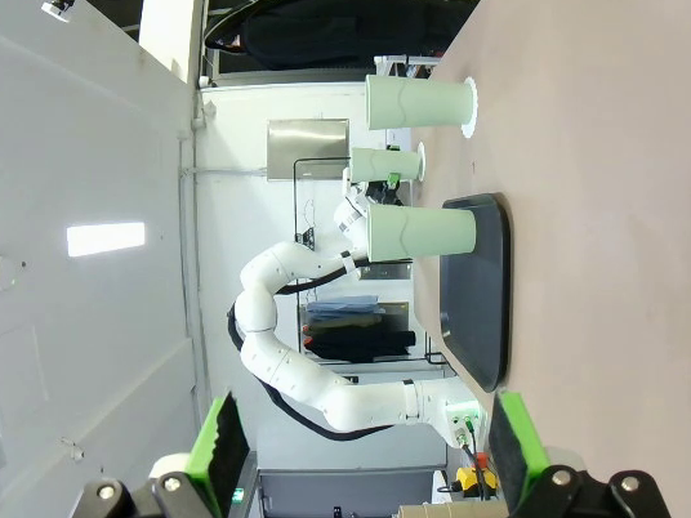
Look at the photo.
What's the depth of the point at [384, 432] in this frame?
I'd say 4.50 m.
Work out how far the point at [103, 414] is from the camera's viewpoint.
Roughly 2.62 m.
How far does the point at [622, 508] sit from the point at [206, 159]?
roughly 4.61 m
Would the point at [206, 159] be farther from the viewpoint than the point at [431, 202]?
yes
